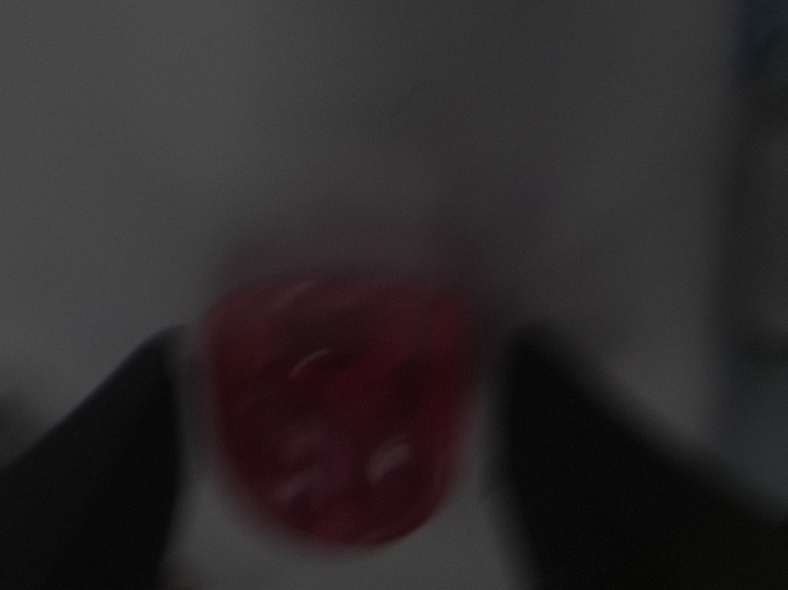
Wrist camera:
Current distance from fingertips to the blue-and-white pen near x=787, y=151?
approximately 2.6 in
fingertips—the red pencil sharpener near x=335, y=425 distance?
approximately 0.5 in
